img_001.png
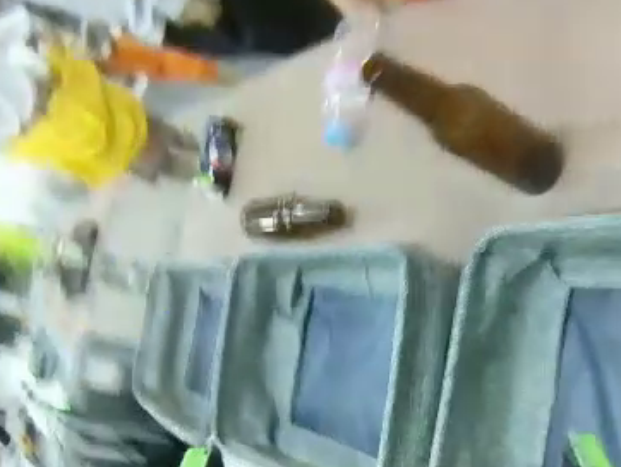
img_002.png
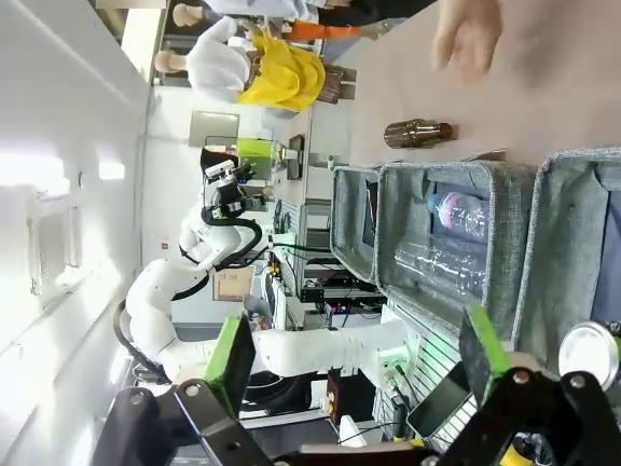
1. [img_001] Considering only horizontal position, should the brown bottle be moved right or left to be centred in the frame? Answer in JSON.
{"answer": "left"}
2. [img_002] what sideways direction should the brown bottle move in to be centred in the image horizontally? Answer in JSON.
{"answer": "left"}
